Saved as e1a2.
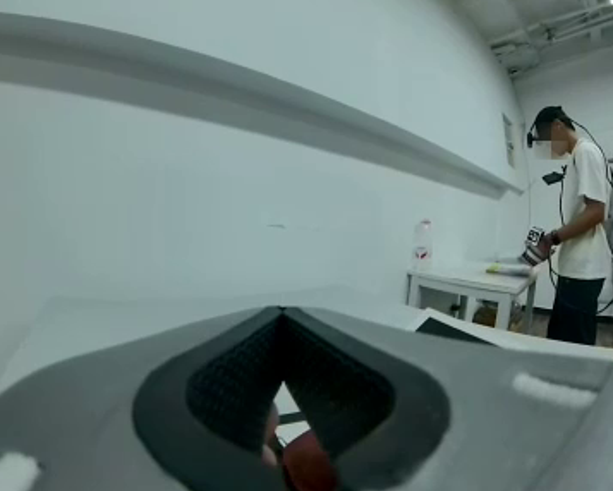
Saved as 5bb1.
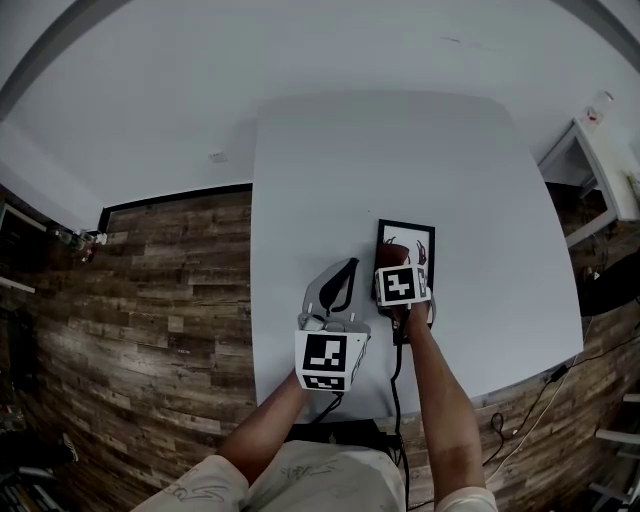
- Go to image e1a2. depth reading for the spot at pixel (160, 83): 0.62 m.
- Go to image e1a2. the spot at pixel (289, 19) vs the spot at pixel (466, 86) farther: The spot at pixel (466, 86).
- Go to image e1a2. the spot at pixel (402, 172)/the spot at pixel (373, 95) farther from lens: The spot at pixel (402, 172).
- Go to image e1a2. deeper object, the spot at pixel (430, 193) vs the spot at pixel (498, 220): The spot at pixel (498, 220).
